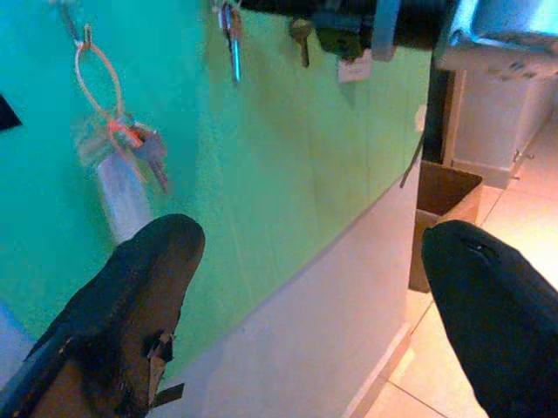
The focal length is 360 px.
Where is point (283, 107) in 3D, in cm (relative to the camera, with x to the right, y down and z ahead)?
(0.1, -9.3, 32.8)

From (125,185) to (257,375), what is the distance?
31.8 centimetres

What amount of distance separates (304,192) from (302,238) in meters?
0.058

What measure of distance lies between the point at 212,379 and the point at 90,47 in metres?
0.323

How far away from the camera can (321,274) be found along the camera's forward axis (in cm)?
48.4

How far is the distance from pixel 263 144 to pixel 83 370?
0.281 meters

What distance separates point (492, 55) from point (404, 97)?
395mm

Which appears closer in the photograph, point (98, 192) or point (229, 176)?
point (98, 192)

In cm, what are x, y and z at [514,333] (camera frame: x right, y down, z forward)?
(4.2, 2.3, 6.3)

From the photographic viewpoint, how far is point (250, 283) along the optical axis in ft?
1.208

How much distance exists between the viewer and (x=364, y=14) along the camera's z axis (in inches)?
6.73

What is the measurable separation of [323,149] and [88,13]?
261mm

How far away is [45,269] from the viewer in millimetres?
213

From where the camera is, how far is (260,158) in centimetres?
32.5

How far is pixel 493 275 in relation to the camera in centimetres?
7.0

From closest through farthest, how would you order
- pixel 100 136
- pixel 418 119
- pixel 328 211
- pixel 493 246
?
1. pixel 493 246
2. pixel 100 136
3. pixel 328 211
4. pixel 418 119

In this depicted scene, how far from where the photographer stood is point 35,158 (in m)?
0.192

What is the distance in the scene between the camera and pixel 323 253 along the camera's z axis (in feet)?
1.548

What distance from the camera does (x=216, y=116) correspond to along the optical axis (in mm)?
274

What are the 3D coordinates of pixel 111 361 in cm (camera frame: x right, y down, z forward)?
(-2.8, 2.5, 5.9)

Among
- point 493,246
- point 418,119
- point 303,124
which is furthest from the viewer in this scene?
point 418,119

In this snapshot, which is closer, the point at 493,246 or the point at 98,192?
the point at 493,246

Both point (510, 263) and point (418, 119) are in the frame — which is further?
point (418, 119)
